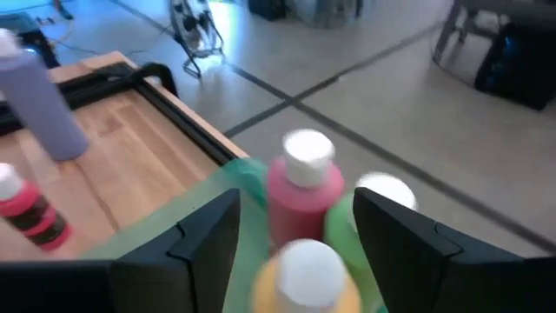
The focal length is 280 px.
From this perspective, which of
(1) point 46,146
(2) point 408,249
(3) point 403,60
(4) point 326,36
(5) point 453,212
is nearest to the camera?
(2) point 408,249

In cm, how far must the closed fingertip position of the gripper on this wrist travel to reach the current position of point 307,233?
7.3

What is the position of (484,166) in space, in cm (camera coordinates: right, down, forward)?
(115.8, 7.4, 155.5)

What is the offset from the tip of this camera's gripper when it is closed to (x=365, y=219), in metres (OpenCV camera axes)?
(0.020, 0.004, -0.014)

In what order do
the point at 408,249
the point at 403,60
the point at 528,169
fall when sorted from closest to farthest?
1. the point at 408,249
2. the point at 528,169
3. the point at 403,60

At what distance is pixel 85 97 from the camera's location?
46.9cm

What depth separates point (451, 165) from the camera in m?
1.561

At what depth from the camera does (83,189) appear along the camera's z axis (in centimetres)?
34.4

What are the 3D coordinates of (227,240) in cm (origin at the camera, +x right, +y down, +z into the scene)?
(-1.4, 2.5, 8.2)

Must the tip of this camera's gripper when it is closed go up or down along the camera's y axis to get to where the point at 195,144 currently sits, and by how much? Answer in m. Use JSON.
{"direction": "up", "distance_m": 0.031}

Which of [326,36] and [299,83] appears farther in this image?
[326,36]

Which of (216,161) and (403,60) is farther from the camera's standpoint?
(403,60)

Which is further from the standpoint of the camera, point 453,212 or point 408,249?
point 453,212

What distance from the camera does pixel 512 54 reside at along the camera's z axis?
1.879m

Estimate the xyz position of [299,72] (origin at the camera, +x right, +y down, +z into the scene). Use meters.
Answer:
(0.188, -0.662, 2.319)

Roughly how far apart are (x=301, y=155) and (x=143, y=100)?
0.421 meters

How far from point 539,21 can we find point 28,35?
309.9cm

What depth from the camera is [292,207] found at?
163mm

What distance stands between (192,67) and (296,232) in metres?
2.448

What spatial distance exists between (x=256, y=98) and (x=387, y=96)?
95.8cm

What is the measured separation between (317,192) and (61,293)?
0.463 feet

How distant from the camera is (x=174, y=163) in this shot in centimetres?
37.8

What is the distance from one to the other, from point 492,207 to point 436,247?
1663mm

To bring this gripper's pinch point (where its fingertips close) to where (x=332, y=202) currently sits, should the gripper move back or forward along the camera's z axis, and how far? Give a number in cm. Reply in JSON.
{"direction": "forward", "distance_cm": 5.7}

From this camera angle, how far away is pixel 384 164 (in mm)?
1570

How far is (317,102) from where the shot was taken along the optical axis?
6.591ft

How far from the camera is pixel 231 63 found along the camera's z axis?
2433 mm
